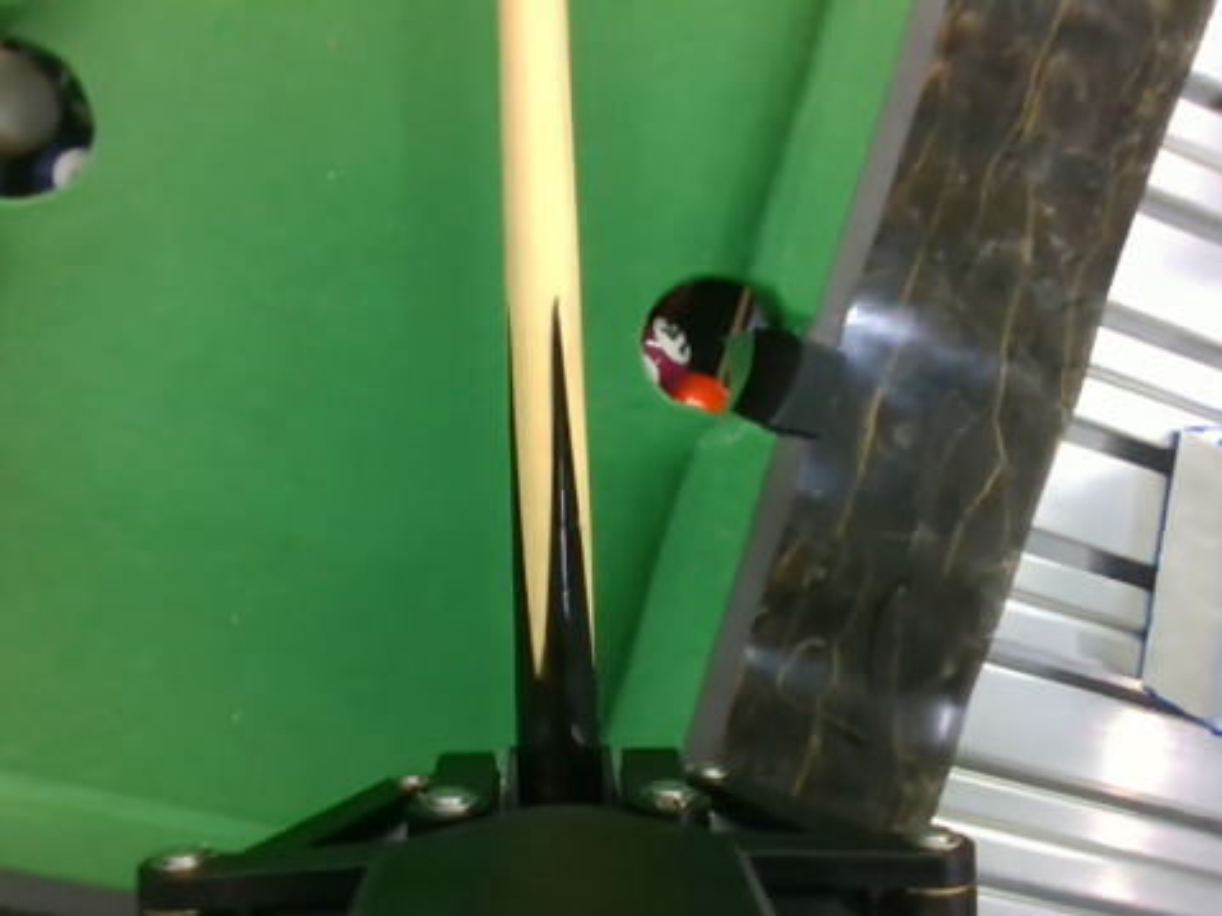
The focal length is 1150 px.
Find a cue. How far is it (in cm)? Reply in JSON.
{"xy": [557, 751], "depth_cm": 15.9}
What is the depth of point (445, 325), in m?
0.28
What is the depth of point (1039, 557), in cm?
38.8
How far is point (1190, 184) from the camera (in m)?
0.38
